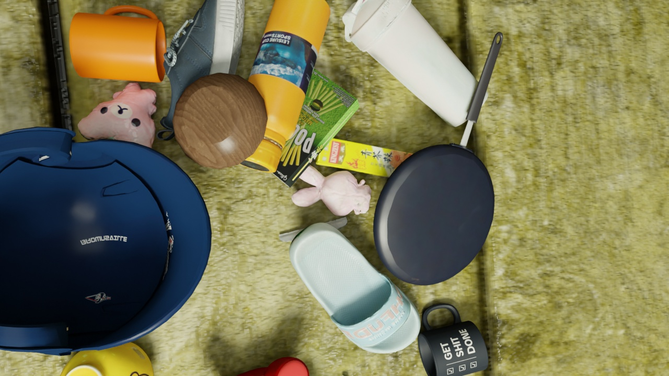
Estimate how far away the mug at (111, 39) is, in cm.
61.0
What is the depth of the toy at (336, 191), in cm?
67.2
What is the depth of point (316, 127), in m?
0.642
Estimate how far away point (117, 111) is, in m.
0.594
